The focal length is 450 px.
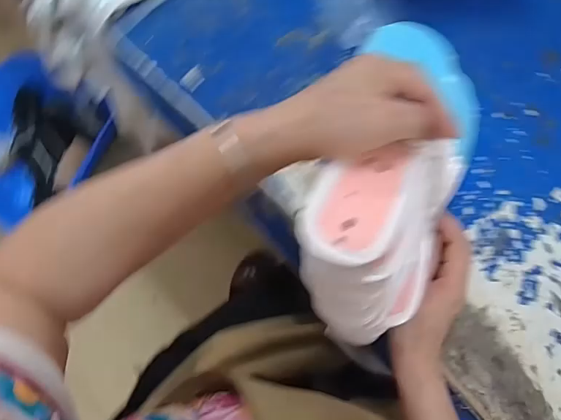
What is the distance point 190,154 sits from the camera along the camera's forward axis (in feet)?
0.856

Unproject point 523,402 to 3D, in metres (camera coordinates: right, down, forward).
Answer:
(0.246, 0.185, 0.371)

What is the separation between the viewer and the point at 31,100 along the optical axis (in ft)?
4.204

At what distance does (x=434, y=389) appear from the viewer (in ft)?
1.147

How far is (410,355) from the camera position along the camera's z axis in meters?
0.351

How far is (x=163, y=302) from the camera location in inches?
44.28

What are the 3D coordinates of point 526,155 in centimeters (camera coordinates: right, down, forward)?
(27.8, -6.9, 45.4)

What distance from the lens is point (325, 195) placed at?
252mm

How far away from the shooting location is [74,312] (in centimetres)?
27.2

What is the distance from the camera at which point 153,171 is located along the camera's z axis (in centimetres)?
25.7

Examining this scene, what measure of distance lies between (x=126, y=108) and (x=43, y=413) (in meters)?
0.698

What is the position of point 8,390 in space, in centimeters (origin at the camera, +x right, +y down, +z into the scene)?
(-13.1, 8.2, 17.3)

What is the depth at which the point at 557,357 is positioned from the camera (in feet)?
1.257
